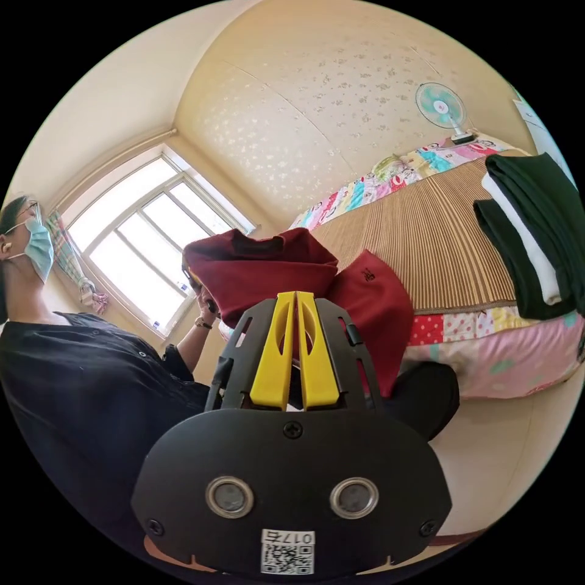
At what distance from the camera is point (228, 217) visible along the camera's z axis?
2.220 meters

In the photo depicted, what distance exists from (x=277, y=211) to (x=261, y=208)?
265 millimetres

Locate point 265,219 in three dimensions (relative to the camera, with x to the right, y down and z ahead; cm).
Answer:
(-40.7, -115.3, 236.3)

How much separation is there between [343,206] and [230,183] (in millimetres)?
1823

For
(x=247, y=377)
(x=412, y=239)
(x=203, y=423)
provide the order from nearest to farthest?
(x=203, y=423)
(x=247, y=377)
(x=412, y=239)

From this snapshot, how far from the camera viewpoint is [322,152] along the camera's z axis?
136.8 cm

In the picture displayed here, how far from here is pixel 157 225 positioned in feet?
5.342

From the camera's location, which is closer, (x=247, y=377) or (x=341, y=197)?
(x=247, y=377)

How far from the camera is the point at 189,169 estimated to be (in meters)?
1.785

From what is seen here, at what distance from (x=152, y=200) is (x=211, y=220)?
91.4 centimetres

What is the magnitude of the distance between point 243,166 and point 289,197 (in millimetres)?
770

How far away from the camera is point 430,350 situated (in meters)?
0.268

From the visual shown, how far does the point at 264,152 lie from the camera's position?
61.98 inches

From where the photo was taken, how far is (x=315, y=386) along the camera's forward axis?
0.064m

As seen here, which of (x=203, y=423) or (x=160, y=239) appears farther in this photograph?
(x=160, y=239)

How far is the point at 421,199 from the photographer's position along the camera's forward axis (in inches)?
21.70

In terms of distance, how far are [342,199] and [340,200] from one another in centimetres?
2.3

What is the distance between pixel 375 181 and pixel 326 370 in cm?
153.0

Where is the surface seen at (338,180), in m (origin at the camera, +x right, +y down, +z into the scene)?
(0.482, -1.254, 1.553)

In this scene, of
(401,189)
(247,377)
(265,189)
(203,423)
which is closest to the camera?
(203,423)

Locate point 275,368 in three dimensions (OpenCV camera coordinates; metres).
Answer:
(-0.008, 0.030, 0.069)

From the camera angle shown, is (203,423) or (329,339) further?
(329,339)

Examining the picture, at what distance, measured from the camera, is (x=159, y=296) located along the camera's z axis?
1.591 metres
